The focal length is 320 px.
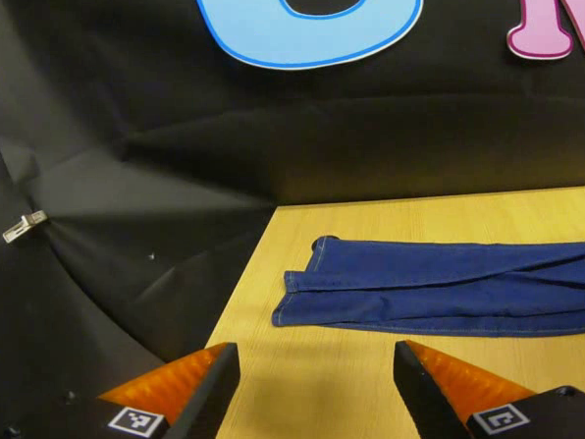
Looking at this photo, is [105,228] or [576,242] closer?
[576,242]

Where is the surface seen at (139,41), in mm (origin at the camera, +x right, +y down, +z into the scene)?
(-245, -306, 372)

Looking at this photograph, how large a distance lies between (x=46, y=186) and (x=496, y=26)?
0.780 meters

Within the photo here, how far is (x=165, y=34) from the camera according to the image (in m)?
0.360

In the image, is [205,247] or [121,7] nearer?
[121,7]

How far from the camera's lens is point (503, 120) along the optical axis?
386mm

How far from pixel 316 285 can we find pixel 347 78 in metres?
0.344

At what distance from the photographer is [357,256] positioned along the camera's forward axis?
50.9cm

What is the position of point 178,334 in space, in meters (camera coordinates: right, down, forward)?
(-0.273, 0.309, 0.665)

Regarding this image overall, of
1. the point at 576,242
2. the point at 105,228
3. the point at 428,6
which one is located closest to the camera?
the point at 428,6

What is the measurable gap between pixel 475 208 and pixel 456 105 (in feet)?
0.835

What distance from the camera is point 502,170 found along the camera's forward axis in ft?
1.577

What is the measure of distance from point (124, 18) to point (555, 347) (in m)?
0.817

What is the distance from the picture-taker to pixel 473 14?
262mm

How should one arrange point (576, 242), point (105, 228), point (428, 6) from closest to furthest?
point (428, 6), point (576, 242), point (105, 228)

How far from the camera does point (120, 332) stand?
0.562 m

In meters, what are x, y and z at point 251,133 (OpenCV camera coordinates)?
(-0.069, -0.162, 0.499)

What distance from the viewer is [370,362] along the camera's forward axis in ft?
1.157

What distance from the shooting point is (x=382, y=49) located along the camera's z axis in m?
0.331

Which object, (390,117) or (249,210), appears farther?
(249,210)

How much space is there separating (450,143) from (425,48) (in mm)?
194

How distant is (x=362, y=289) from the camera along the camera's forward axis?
0.442m

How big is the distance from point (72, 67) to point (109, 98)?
111 mm
